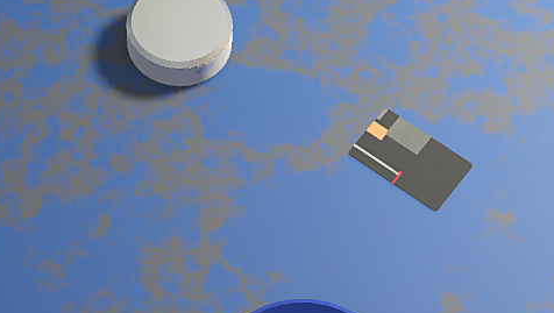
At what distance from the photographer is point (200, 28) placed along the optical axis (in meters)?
1.34

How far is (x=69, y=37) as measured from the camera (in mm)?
1375

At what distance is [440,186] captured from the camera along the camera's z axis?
4.340 feet

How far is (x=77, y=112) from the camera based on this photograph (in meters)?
1.34

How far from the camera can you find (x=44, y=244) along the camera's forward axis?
128.3cm

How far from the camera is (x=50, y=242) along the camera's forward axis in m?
1.28
